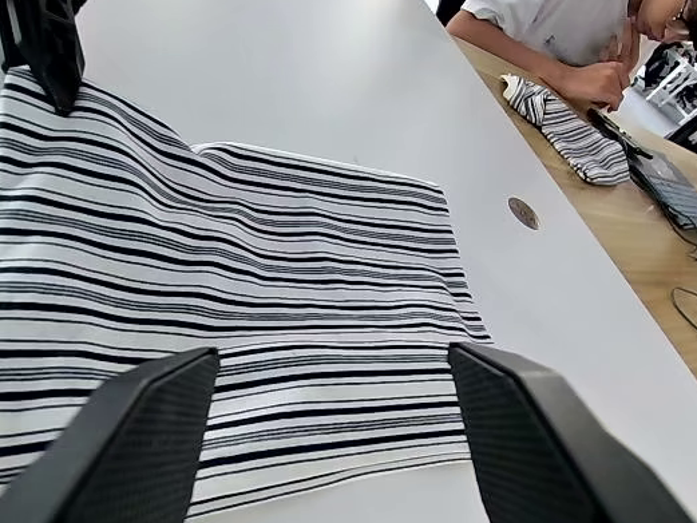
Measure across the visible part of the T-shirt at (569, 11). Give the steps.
True size ≈ 29.1 cm
Endpoints: (467, 11), (626, 11)
Size in pixels = 626 - 467 = 159 px
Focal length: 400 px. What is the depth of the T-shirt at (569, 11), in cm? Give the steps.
Distance from the camera = focal length × true size / size in pixels = 400 × 29.1 / 159 = 73.2 cm
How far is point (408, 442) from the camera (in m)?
0.22
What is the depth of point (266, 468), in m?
0.18
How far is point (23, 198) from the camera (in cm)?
17.8
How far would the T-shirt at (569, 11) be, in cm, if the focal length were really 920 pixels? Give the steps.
Distance from the camera = focal length × true size / size in pixels = 920 × 29.1 / 159 = 168.4 cm
